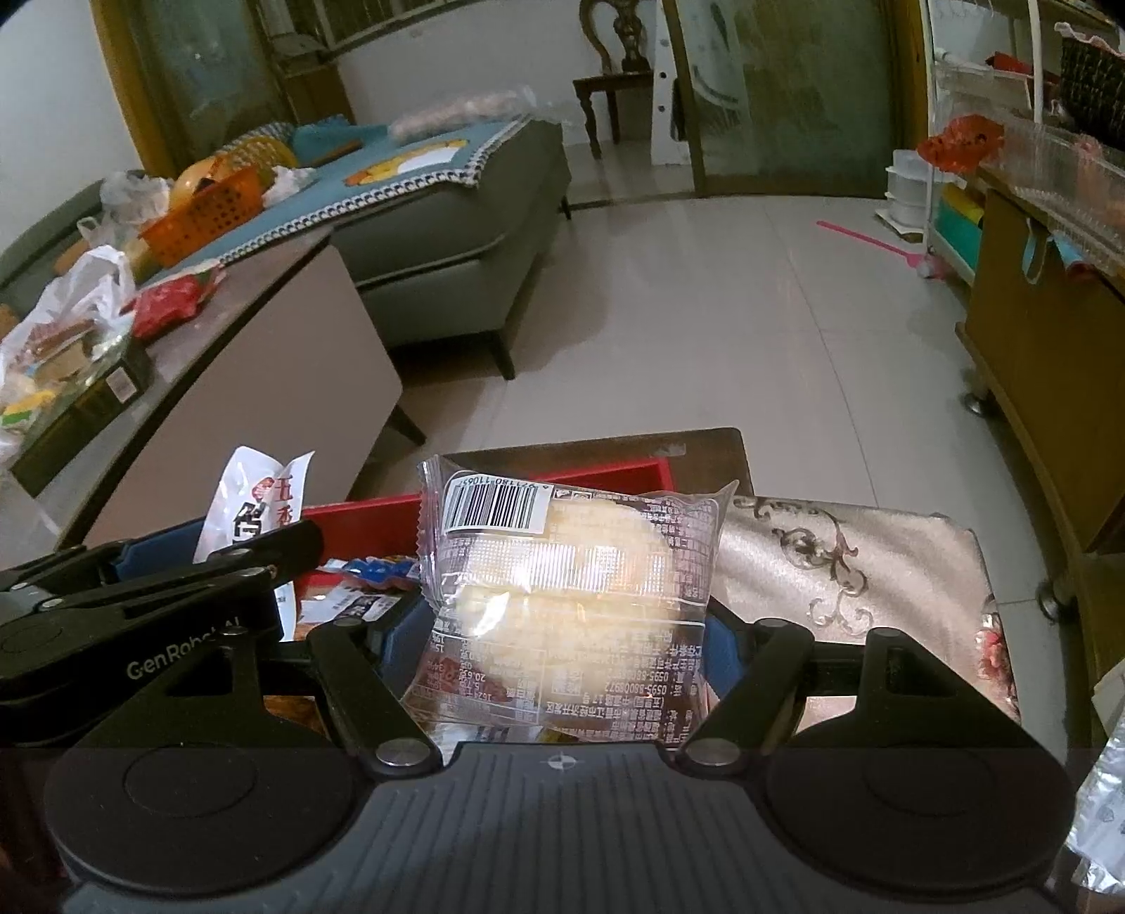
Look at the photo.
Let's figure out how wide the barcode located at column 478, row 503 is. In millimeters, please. Roughly 13 millimeters.
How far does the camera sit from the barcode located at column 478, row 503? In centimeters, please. 12.7 centimeters.
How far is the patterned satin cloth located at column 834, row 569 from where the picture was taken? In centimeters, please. Estimated at 27.9 centimeters.
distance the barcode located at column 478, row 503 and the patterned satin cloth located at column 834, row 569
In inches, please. ~9.5 inches
